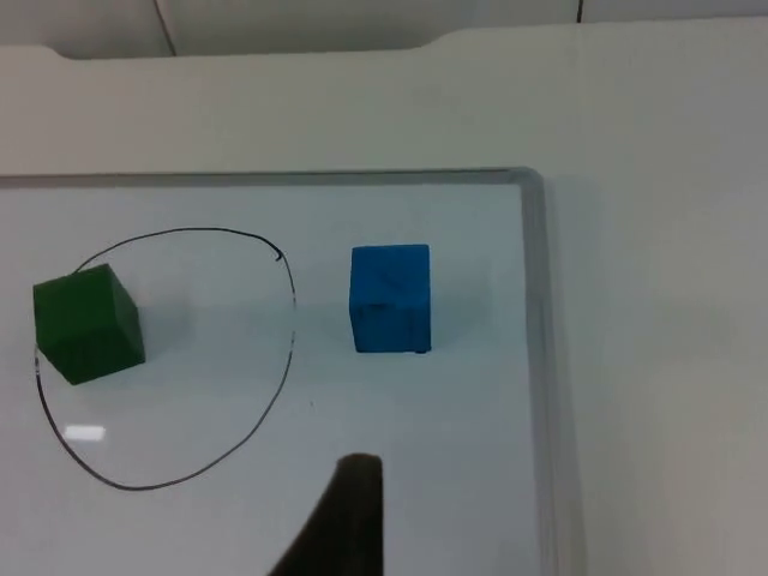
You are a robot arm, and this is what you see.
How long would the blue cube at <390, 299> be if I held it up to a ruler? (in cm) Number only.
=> 6.8
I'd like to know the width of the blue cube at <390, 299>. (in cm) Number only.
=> 4.8
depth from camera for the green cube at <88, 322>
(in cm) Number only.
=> 44.6
